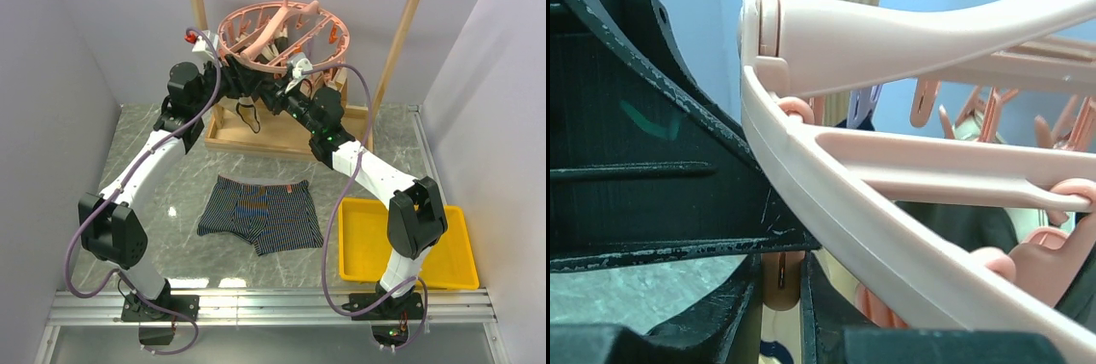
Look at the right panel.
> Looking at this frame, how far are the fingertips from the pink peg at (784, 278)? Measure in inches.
0.8 in
